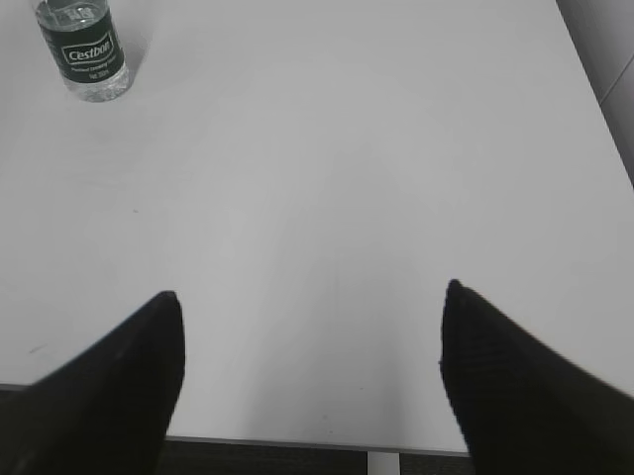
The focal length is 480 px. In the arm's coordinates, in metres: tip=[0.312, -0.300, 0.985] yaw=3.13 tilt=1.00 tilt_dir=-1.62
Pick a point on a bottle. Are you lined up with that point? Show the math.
Bottle: pixel (81, 47)
Spot straight below the gripper: (285, 448)
Gap right in the image ~ -0.174 m
Gap up in the image ~ 0.295 m
Image right, in the arm's axes = (cos(yaw), sin(yaw)) = (cos(3.13), sin(3.13)) = (-1.000, 0.012)
Image up, in the arm's axes = (-sin(yaw), cos(yaw)) = (-0.012, -1.000)
Move = gap right * image right + gap up * image up = -0.174 * (-1.000, 0.012) + 0.295 * (-0.012, -1.000) = (0.170, -0.297) m
New position = tip + move = (0.312, -0.300) + (0.170, -0.297) = (0.482, -0.597) m
Length of the move = sqrt(0.170**2 + (-0.297)**2) = 0.342 m
Lined up (within 0.02 m)? 0.342 >= 0.02, so no
